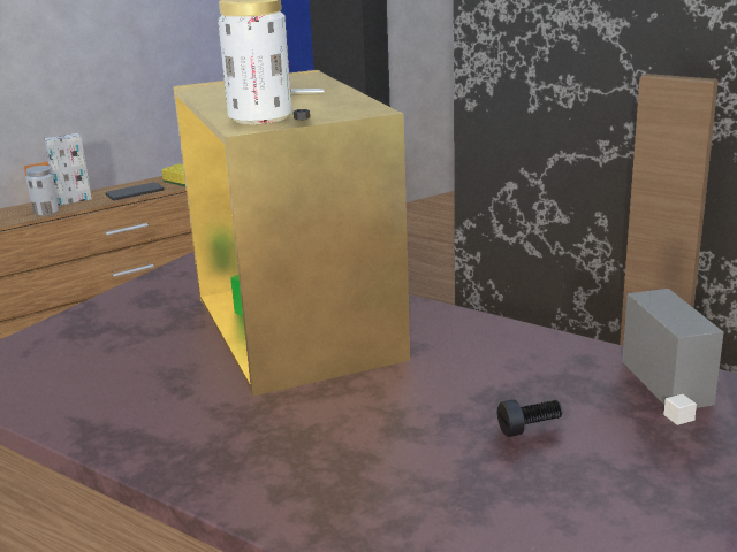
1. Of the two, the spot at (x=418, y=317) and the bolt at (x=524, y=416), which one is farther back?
the spot at (x=418, y=317)
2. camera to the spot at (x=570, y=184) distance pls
95.9 inches
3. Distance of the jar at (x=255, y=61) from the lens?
38.3 inches
